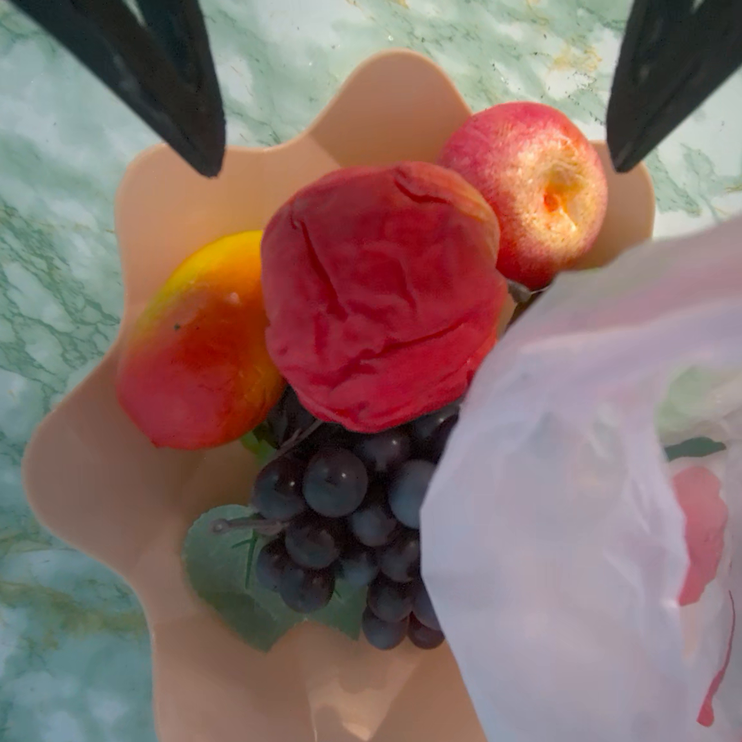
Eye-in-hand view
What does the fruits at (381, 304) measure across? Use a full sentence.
Edge to edge, the fruits at (381, 304) spans 0.058 metres.

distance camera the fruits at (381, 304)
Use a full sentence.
Along the camera's viewing axis, the fruits at (381, 304) is 0.098 metres out.

